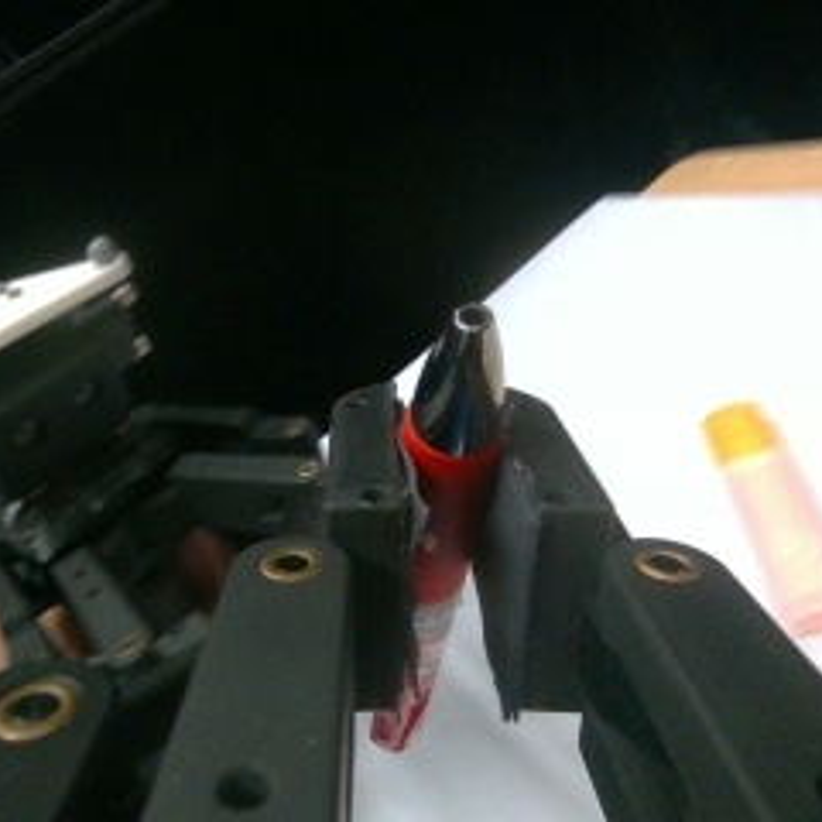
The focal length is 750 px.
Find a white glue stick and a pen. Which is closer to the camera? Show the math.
White glue stick: pixel (813, 583), depth ≈ 25.3 cm
Pen: pixel (450, 429), depth ≈ 8.7 cm
Depths: 8.7 < 25.3
Closer to the camera: pen
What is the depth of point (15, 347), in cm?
19.6
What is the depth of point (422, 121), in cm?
111.6
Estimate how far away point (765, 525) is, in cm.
28.2
